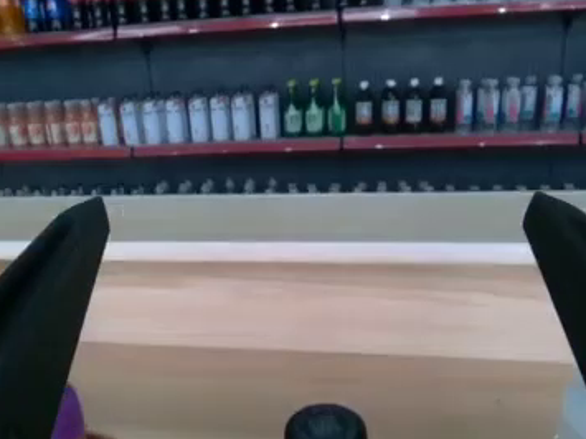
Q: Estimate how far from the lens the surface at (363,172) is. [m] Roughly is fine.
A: 2.0m
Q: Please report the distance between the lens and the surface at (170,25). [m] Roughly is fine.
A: 1.9m
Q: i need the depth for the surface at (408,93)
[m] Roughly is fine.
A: 1.9m
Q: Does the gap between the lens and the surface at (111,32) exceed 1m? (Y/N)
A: Y
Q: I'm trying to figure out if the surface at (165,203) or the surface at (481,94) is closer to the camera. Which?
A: The surface at (165,203)
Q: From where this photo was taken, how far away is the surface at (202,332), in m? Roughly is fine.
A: 0.6m
